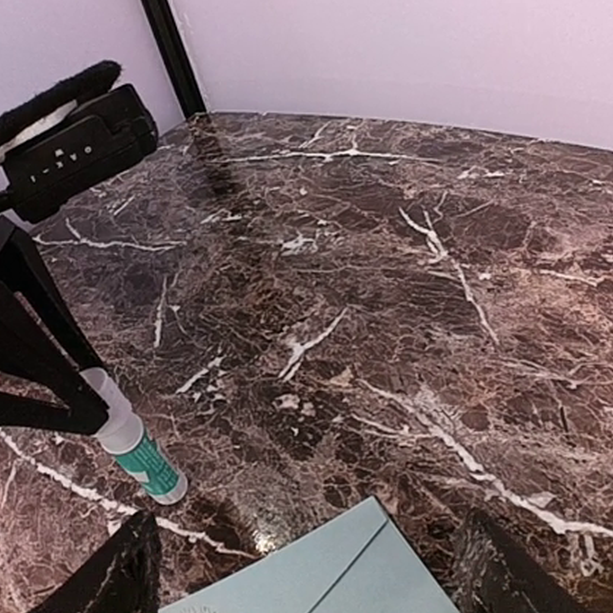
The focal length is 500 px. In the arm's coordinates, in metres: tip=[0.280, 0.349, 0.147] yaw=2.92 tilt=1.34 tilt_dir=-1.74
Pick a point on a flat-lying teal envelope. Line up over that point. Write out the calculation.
Flat-lying teal envelope: pixel (351, 577)
Where the gripper would land: below the image
Offset right in the image ≈ -0.011 m
Offset up in the image ≈ 0.033 m
Image right, in the arm's axes = (cos(yaw), sin(yaw)) = (cos(2.92), sin(2.92)) = (-0.976, 0.220)
Image up, in the arm's axes = (-sin(yaw), cos(yaw)) = (-0.220, -0.976)
Move = offset right × image right + offset up × image up = -0.011 × (-0.976, 0.220) + 0.033 × (-0.220, -0.976) = (0.003, -0.035) m
New position = tip + move = (0.280, 0.349) + (0.003, -0.035) = (0.283, 0.314) m
Distance to move = √(0.003² + (-0.035)²) = 0.035 m
Lined up already (within 0.02 m)? 0.035 ≥ 0.02, so no
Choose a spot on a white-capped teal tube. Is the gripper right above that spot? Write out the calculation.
White-capped teal tube: pixel (123, 438)
Where the gripper would land: below the image
Offset right in the image ≈ -0.100 m
Offset up in the image ≈ 0.077 m
Image right, in the arm's axes = (cos(yaw), sin(yaw)) = (cos(2.92), sin(2.92)) = (-0.976, 0.220)
Image up, in the arm's axes = (-sin(yaw), cos(yaw)) = (-0.220, -0.976)
Move = offset right × image right + offset up × image up = -0.100 × (-0.976, 0.220) + 0.077 × (-0.220, -0.976) = (0.081, -0.097) m
New position = tip + move = (0.280, 0.349) + (0.081, -0.097) = (0.361, 0.252) m
Distance to move = √(0.081² + (-0.097)²) = 0.126 m
Lined up (within 0.02 m)? 0.126 ≥ 0.02, so no
